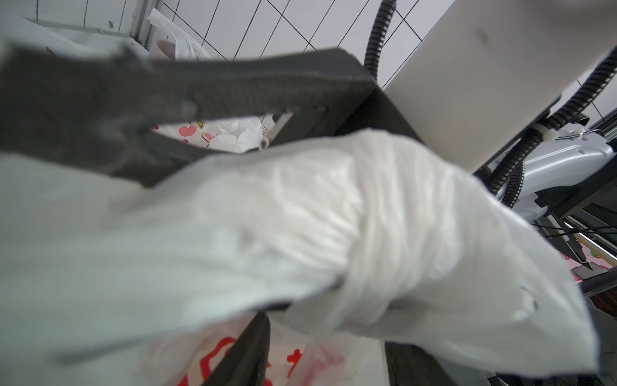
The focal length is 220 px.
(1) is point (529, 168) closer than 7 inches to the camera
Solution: no
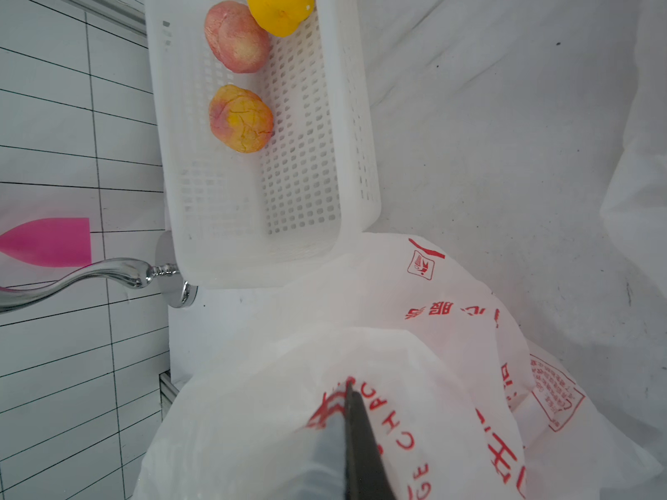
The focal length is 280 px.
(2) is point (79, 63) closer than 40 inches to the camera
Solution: yes
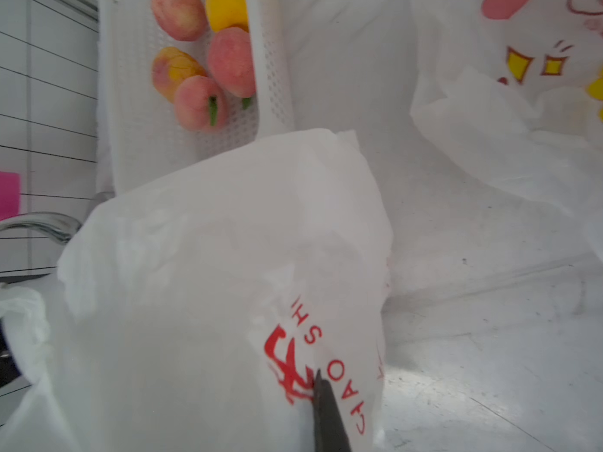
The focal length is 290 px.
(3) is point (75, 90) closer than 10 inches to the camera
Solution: no
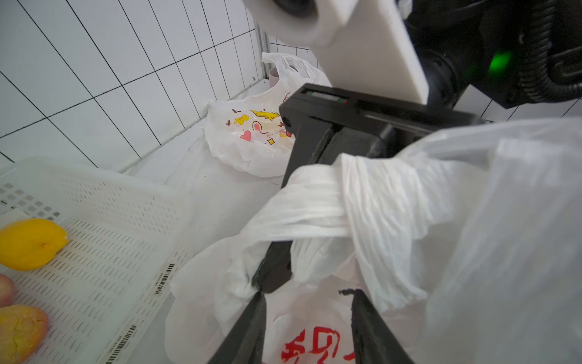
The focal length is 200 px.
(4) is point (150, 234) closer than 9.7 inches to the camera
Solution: no
